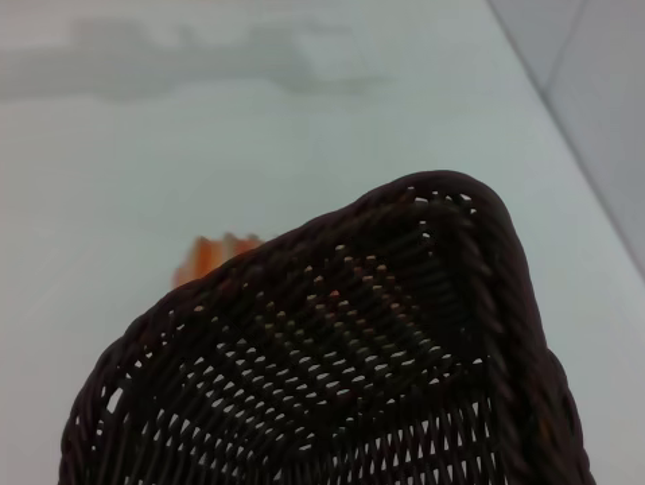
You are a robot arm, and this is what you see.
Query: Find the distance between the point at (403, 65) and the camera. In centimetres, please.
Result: 66.5 cm.
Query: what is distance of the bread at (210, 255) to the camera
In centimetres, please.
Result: 48.4 cm.
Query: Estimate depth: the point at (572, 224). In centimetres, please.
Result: 56.2 cm.
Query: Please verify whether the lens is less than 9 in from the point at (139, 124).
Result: No.
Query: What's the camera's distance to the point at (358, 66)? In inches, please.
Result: 25.6 in.
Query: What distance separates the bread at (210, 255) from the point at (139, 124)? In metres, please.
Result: 0.126 m.
